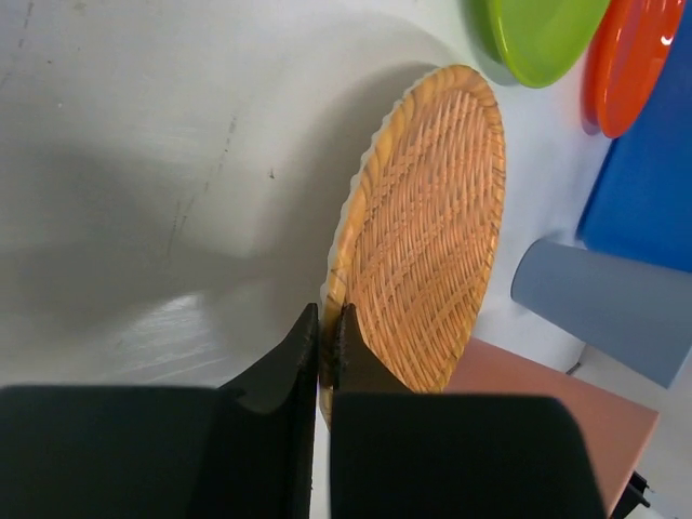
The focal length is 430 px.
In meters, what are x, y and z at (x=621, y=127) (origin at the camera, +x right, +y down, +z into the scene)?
(0.238, -0.118, 0.364)

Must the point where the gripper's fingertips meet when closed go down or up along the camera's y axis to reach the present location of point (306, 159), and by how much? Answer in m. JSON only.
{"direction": "up", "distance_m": 0.055}

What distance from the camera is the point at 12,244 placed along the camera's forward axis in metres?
0.101

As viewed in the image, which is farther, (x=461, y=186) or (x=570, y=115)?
(x=570, y=115)

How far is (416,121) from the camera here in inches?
6.32

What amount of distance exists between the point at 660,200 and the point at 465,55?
301mm

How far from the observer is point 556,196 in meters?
0.360

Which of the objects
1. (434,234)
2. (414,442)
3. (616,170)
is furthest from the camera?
(616,170)

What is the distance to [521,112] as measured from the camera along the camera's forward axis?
260 mm

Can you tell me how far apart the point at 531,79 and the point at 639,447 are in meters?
0.195

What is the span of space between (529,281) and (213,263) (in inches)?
11.41

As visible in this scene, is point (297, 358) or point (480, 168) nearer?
point (297, 358)

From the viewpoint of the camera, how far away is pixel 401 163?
170mm

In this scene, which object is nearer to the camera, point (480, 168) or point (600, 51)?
point (480, 168)

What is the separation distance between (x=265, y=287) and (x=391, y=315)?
6.9 cm

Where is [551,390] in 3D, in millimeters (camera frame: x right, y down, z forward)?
(119, 74, 245)

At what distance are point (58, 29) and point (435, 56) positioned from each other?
0.468ft

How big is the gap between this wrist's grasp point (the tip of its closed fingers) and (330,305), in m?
0.022

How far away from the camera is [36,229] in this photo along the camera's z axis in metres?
0.103

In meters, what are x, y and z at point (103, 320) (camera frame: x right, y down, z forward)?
(-0.071, 0.017, 0.124)

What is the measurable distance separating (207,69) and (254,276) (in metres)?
0.072

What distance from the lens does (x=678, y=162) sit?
376 millimetres

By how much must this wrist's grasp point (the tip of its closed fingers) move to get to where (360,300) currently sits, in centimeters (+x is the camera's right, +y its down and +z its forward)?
(1.2, -0.1, 3.0)

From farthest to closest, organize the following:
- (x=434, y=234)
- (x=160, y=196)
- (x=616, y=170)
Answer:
(x=616, y=170) → (x=434, y=234) → (x=160, y=196)

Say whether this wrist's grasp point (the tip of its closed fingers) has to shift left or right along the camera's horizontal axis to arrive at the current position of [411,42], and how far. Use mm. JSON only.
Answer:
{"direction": "right", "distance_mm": 33}

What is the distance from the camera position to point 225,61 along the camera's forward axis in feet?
0.397

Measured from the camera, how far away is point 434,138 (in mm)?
180
